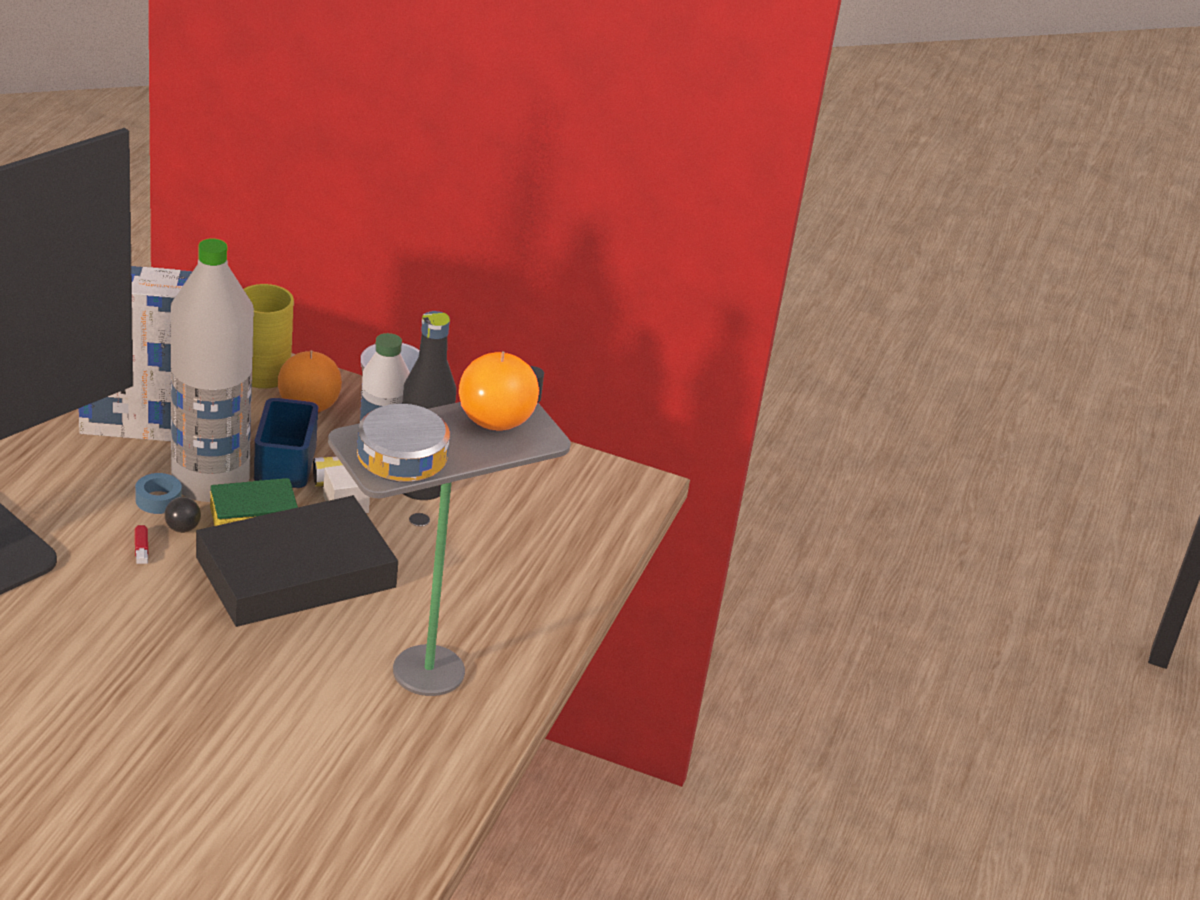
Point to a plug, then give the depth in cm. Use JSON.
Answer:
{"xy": [141, 544], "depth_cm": 226.9}

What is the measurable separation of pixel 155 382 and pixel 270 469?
0.167 meters

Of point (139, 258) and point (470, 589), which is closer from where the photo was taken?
point (470, 589)

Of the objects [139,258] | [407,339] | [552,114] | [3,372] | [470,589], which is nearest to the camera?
[3,372]

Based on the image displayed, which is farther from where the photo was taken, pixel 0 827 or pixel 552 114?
pixel 552 114

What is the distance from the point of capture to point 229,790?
201.3 centimetres

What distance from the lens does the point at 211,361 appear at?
225.3 cm

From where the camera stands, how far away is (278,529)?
2.278 metres

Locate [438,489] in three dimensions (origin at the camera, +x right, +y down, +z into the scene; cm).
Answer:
(-18.7, 4.6, 241.4)

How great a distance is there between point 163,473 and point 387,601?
1.035 ft

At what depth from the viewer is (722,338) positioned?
273.4cm

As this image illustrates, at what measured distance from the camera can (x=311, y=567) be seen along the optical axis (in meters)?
2.233

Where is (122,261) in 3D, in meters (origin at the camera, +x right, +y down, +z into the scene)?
(-0.504, -0.199, 2.203)

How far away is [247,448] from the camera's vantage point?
7.750ft

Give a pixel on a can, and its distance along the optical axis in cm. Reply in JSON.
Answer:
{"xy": [403, 443], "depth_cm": 192.9}

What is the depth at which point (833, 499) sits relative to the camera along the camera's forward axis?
12.570 feet

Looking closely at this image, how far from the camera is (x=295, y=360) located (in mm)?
2494

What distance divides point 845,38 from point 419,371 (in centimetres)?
336.2

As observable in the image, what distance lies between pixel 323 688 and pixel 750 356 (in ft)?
2.776
